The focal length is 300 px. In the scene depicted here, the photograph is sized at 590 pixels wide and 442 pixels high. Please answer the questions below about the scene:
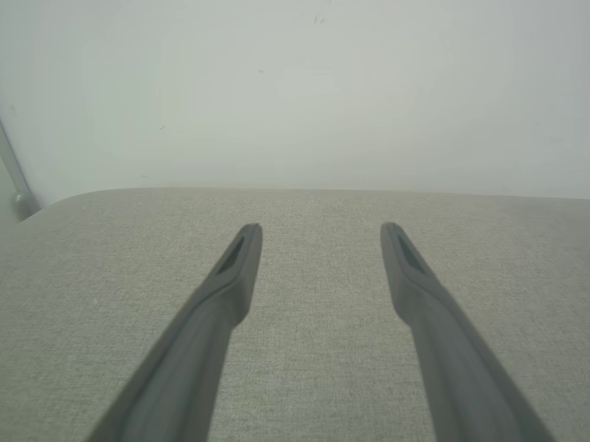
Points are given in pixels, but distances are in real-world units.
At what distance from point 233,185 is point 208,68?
0.243 m

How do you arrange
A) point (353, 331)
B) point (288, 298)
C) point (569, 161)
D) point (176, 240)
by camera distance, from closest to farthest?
point (353, 331)
point (288, 298)
point (176, 240)
point (569, 161)

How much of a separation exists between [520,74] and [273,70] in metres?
0.492

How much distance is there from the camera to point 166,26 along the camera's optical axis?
1.787 feet

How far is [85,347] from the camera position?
23.6cm

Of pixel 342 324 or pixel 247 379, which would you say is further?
pixel 342 324

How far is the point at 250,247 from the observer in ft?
0.310

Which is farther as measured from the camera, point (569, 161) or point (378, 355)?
point (569, 161)

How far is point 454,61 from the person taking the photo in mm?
534

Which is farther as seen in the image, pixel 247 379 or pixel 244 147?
pixel 244 147

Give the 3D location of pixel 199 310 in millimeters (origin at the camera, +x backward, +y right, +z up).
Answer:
(-75, -22, -21)

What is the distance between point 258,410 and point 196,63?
0.584 metres

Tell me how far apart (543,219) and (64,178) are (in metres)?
0.937

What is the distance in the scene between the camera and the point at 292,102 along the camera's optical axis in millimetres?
596

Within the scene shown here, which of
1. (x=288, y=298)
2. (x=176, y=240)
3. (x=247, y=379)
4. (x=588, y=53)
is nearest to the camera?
(x=247, y=379)

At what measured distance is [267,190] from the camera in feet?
1.582

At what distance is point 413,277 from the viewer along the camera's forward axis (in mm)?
75

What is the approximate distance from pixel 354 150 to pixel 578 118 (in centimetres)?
50.0

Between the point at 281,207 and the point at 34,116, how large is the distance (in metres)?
0.590

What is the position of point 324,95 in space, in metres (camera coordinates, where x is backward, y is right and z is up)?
(-0.584, 0.057, 0.249)

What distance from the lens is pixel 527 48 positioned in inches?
20.09

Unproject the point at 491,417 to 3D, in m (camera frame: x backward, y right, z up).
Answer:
(-0.047, 0.033, -0.034)

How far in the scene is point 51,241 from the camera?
1.184 ft
